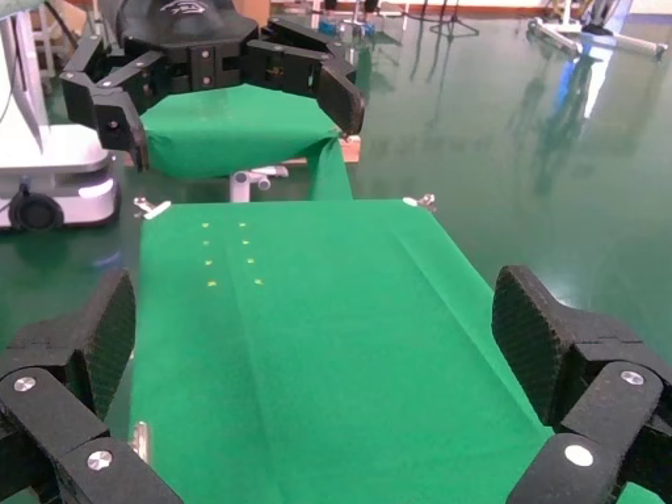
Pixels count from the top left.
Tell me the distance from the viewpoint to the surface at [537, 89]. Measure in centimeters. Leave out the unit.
369

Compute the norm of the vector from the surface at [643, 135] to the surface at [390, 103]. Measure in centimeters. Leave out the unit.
134

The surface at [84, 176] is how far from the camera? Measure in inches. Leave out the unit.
75

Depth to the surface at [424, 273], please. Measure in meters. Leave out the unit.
0.97

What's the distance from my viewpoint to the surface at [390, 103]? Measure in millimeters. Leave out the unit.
3406

